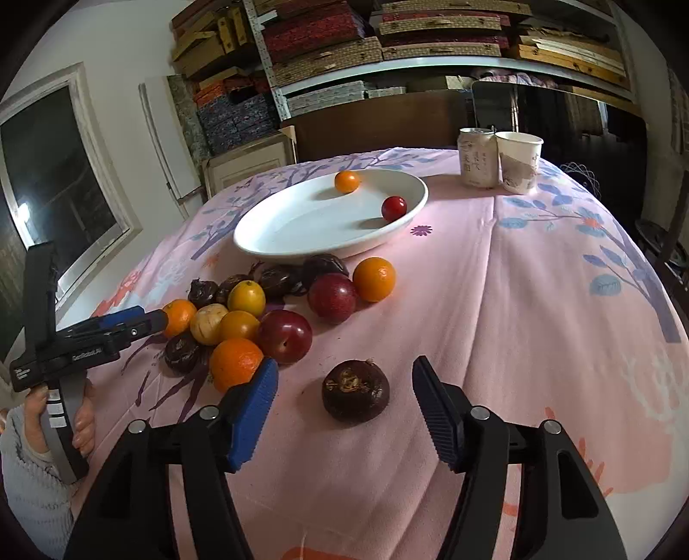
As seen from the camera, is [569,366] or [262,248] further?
[262,248]

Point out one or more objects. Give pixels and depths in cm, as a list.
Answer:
- lone dark fruit (355,392): 14.3 cm

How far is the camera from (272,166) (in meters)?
1.224

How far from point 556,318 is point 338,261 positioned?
0.186 m

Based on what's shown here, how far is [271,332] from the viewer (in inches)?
7.00

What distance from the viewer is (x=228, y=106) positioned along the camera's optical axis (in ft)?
3.823

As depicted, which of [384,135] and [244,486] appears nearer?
[244,486]

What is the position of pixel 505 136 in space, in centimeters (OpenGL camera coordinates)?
(23.3, 23.1, -28.7)

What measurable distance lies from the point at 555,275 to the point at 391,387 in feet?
0.573

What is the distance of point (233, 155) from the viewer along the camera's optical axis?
48.95 inches

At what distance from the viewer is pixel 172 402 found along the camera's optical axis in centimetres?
18.3

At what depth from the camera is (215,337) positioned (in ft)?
0.675

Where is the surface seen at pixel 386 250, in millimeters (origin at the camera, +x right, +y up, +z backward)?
(42, 45, -274)

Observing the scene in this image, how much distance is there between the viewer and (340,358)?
188mm

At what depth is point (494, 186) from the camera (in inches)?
13.27

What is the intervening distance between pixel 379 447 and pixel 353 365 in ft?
0.174

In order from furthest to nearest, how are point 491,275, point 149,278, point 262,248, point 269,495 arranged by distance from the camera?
1. point 149,278
2. point 262,248
3. point 491,275
4. point 269,495

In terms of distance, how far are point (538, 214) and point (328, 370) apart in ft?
0.987
